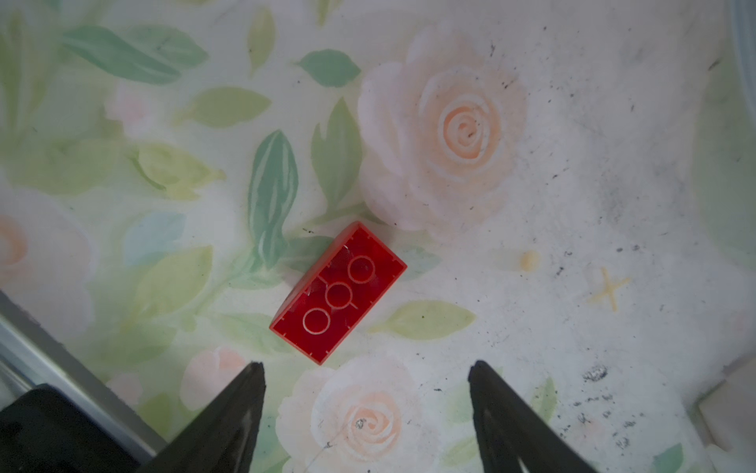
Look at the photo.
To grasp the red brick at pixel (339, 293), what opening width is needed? about 0.034 metres
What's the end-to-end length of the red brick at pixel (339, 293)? about 0.063 metres
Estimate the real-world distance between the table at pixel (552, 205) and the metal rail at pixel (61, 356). about 0.276 metres
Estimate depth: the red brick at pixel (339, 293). about 0.125 metres
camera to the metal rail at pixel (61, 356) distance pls about 0.137 metres
